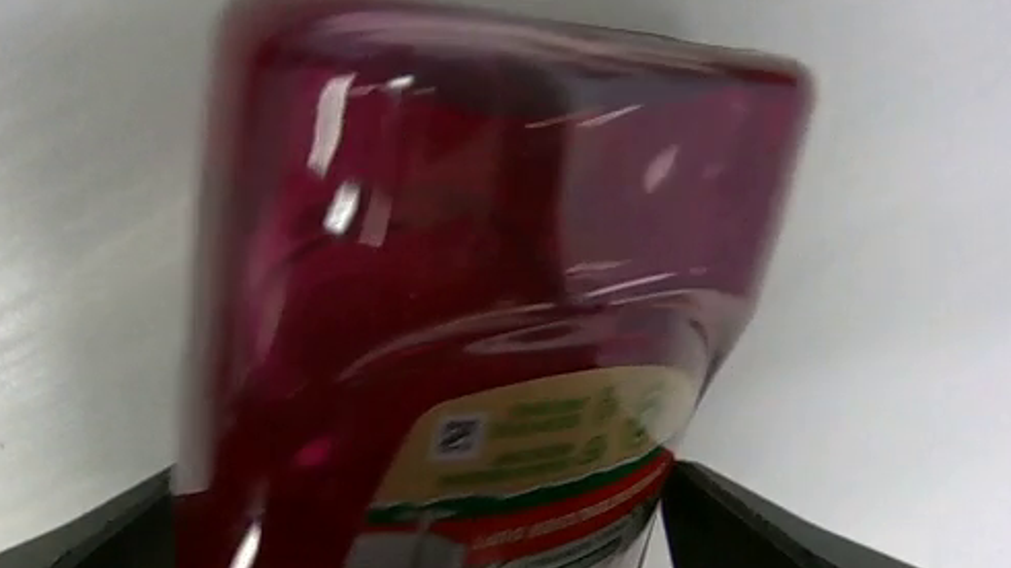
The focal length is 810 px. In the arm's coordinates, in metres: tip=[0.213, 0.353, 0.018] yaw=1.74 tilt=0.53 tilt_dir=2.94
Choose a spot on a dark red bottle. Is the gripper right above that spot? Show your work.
Dark red bottle: pixel (486, 231)
Where the gripper would land: (433, 480)
Gap right in the image ≈ 0.001 m
Gap up in the image ≈ 0.053 m
Image right, in the arm's axes = (cos(yaw), sin(yaw)) = (cos(1.74), sin(1.74)) = (-0.168, 0.986)
Image up, in the arm's axes = (-sin(yaw), cos(yaw)) = (-0.986, -0.168)
Move = gap right × image right + gap up × image up = 0.001 × (-0.168, 0.986) + 0.053 × (-0.986, -0.168) = (-0.052, -0.008) m
Goal = tip + move = (0.213, 0.353) + (-0.052, -0.008) = (0.161, 0.345) m
Distance to move = √((-0.052)² + (-0.008)²) = 0.053 m
Lined up (within 0.02 m)? 0.053 ≥ 0.02, so no
